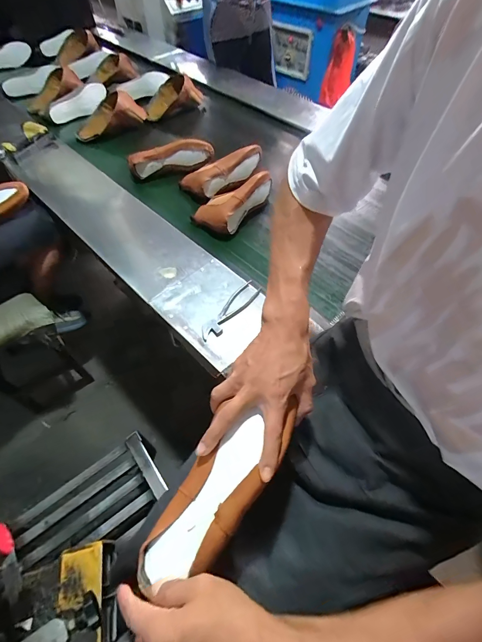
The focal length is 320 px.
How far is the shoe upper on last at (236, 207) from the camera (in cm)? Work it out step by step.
Edges: (195, 224), (271, 179)
Actual size ≈ 27.1 cm
Size in pixels = √((271 - 195)² + (224 - 179)²) = 88 px
Depth = focal length · actual size / size in pixels = 320 · 27.1 / 88 = 98.5 cm
